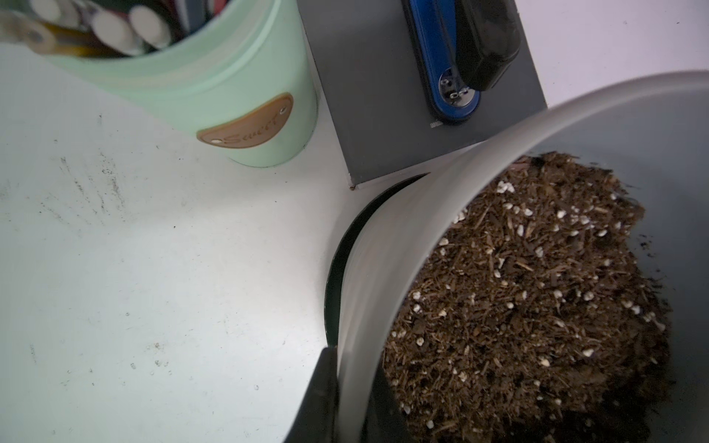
- Which direction, left or right, aligns the end effector with the mint-green pencil cup at x=227, y=85? Reply in plain English.
- To grasp the mint-green pencil cup at x=227, y=85, the jaws have to slide left.
- How far ahead along the tool axis is the mint-green pencil cup at x=227, y=85 from the TCP? Reply in plain English.
- Projected onto the approach axis, the distance from the fingertips to the mint-green pencil cup at x=227, y=85 comes to 52 millimeters.
- End effector frame, image vertical: up or down toward the mint-green pencil cup at x=227, y=85? Reply in plain English.
- In my own camera frame, to point at the mint-green pencil cup at x=227, y=85 I have to go up.
